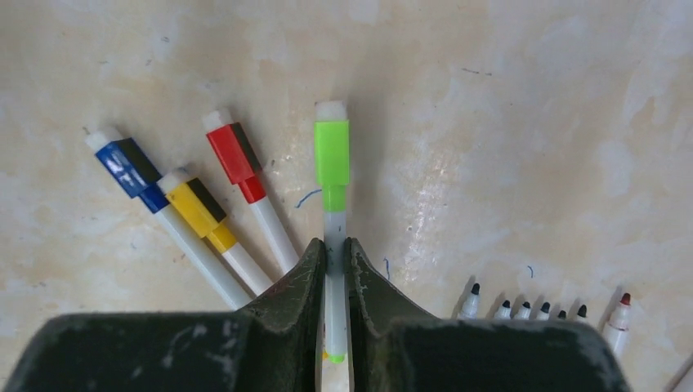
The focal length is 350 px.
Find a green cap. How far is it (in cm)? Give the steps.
Position in the image: (330, 130)
Endpoints: (331, 122), (333, 211)
Size in pixels = sqrt((333 - 331)**2 + (211 - 122)**2) = 89 px
Real size ~ 3.4 cm
Depth = focal length * real size / size in pixels = 350 * 3.4 / 89 = 13.4 cm
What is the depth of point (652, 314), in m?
0.168
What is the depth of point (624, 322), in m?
0.163
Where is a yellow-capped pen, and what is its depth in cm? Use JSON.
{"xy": [191, 199], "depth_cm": 14.9}
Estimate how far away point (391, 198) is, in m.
0.159
